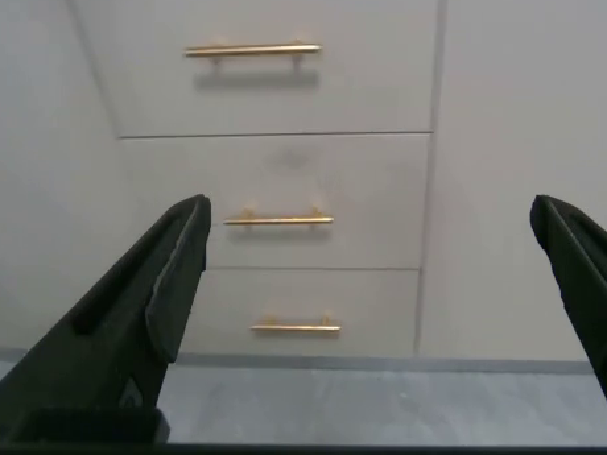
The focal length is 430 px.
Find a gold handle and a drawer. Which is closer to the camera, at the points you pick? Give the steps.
Gold handle: pixel (246, 219), depth ≈ 57.1 cm
Drawer: pixel (354, 87), depth ≈ 47.0 cm
Depths: 47.0 < 57.1
Closer to the camera: drawer
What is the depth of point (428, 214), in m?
0.560
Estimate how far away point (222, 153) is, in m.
0.528
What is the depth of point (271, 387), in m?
0.807
